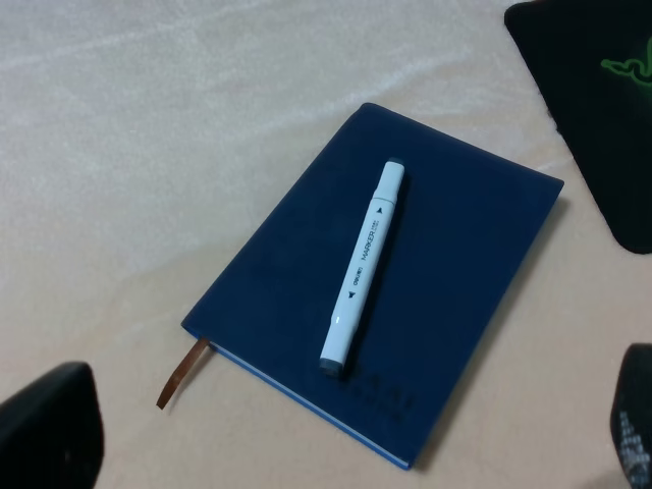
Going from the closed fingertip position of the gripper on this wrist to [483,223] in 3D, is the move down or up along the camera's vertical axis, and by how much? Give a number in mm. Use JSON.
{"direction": "up", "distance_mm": 46}

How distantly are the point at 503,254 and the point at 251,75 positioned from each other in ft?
0.769

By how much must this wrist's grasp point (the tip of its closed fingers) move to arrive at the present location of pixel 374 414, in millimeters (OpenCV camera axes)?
(19, 58, 207)

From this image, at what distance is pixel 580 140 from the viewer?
0.433m

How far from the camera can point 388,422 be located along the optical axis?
12.91 inches

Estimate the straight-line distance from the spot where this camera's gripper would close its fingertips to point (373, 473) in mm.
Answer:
218

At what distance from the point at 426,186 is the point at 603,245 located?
0.117 meters

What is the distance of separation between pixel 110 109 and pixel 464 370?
1.022 feet

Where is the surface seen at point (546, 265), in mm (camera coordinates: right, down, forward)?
(134, 11, 386)

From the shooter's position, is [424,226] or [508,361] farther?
[424,226]

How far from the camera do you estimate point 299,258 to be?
379mm

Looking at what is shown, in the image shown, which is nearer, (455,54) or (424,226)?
(424,226)

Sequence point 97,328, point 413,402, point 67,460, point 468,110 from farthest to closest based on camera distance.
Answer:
1. point 468,110
2. point 97,328
3. point 413,402
4. point 67,460

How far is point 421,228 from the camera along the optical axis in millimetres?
390

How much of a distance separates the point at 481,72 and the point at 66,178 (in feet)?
1.018

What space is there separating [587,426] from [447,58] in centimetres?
41.8

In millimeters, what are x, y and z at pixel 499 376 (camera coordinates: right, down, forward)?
(95, 72, 350)

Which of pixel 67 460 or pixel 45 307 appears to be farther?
pixel 45 307

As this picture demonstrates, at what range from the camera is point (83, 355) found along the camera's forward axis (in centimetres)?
35.8

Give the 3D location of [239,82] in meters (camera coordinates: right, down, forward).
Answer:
(-0.070, -0.126, 0.470)

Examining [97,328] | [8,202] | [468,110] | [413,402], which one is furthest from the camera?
[468,110]

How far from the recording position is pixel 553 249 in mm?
392

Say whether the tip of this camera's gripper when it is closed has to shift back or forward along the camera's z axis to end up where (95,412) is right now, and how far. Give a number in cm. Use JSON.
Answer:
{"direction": "back", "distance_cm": 2.3}

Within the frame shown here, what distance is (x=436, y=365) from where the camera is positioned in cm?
34.4

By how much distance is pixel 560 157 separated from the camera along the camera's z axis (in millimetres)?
430

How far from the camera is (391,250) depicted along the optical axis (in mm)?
382

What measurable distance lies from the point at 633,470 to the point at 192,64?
452 millimetres
